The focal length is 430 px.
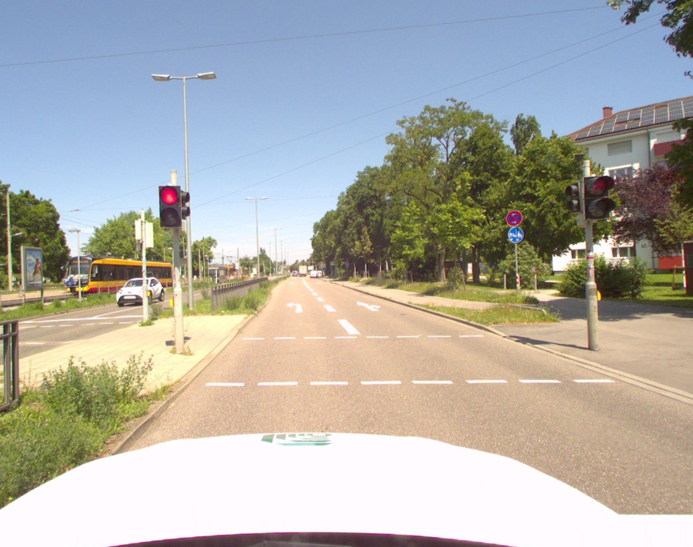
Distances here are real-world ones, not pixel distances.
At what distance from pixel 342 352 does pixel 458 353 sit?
2.06 meters

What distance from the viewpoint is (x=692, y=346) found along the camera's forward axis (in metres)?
8.11

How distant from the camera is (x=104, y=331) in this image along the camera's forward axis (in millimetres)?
11622

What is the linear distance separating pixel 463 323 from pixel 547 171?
2083cm

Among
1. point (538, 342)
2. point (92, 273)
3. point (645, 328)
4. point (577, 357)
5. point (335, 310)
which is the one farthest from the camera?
point (92, 273)

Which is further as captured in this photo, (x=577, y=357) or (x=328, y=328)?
(x=328, y=328)

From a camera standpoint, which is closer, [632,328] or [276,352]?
[276,352]

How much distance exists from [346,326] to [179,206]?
5.85 meters

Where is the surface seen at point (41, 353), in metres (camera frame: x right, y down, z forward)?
(-5.74, 1.48, 7.42)

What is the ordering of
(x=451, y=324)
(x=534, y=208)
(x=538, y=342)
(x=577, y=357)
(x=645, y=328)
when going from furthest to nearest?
1. (x=534, y=208)
2. (x=451, y=324)
3. (x=645, y=328)
4. (x=538, y=342)
5. (x=577, y=357)

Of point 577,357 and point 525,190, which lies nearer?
point 577,357

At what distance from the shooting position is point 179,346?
758 cm

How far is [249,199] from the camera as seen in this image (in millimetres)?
40988

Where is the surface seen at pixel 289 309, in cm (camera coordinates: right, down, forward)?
(-241, 143, 1736)

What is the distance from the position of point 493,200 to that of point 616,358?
2960 cm

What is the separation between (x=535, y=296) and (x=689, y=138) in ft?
27.4

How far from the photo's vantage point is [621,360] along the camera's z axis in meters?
7.39

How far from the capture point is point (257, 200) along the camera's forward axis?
4141 cm

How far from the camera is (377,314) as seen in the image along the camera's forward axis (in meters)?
15.1

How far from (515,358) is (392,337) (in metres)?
2.85

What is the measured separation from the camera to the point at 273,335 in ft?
33.7

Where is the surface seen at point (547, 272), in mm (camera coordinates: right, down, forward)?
(11695, -56, 27700)

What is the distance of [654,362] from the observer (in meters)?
7.12
